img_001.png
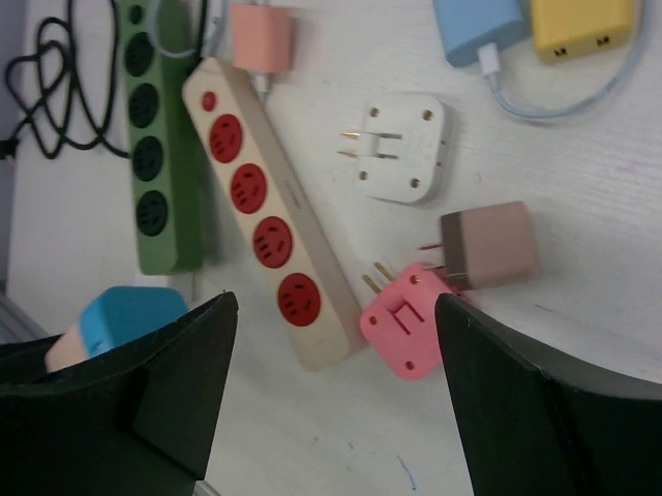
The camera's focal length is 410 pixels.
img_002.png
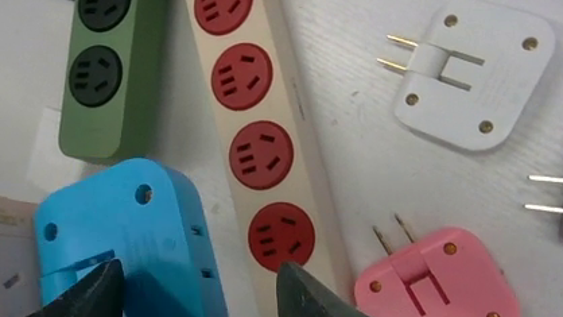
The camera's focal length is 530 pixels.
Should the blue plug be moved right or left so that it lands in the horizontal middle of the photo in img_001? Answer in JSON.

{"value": "left"}

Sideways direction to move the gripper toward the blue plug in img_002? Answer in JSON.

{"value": "left"}

